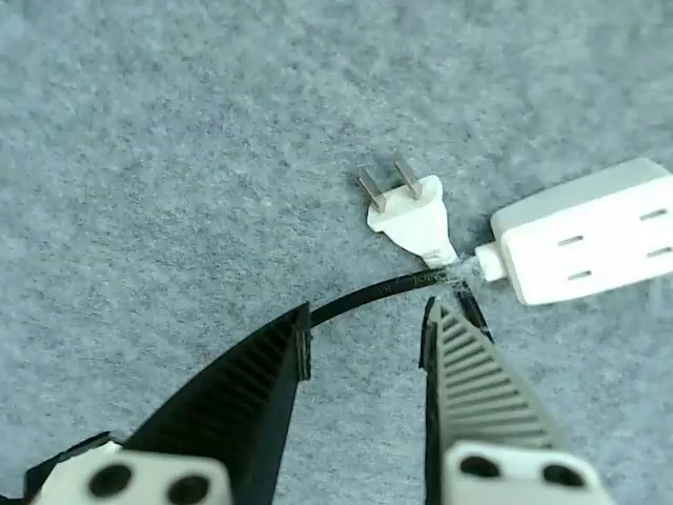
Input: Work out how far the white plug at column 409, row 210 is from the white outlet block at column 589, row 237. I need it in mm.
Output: 52
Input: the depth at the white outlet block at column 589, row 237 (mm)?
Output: 138
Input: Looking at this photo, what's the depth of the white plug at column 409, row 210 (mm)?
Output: 150
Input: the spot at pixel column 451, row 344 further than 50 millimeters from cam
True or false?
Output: true
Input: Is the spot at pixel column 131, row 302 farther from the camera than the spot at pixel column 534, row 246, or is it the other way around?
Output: spot at pixel column 131, row 302
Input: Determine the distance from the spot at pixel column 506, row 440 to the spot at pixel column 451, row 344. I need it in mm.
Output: 30
